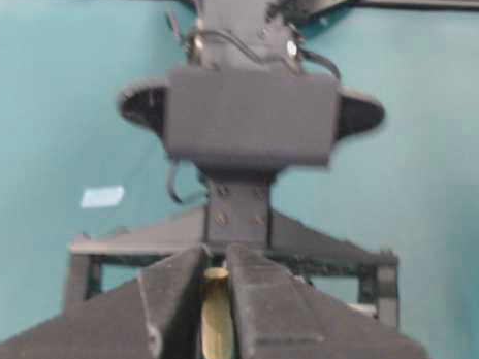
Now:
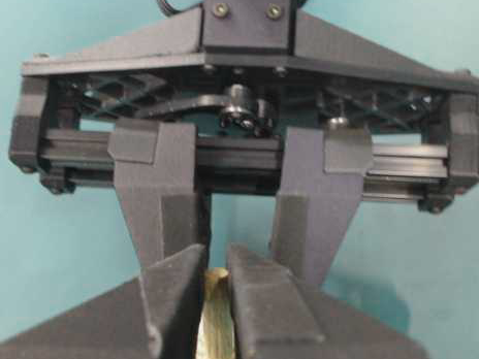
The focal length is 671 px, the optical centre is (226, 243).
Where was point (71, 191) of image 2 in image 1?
hidden
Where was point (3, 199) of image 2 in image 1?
[26, 308]
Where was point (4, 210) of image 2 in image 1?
[28, 319]
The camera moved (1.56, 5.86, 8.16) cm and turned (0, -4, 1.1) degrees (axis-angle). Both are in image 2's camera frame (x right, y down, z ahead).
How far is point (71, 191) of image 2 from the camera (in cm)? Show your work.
In image 1: hidden, so can't triangulate
Depth by eye ≈ 22.1 cm
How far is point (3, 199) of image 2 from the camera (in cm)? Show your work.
In image 1: (26, 308)
Lens distortion: small
Corrected for the turn = (26, 308) rotated by (0, 4, -1.1) degrees = (77, 310)
Disparity in y = 310 - 199 = 111 px
Pixels from centre = 310 - 243 = 67 px
Depth = (focal length × move down - pixels from centre × move ahead) / disparity = (671 × 5.86 - 67 × 8.16) / 111 = (3932.06 - 546.72) / 111 = 3385.34 / 111 = 30.5 cm
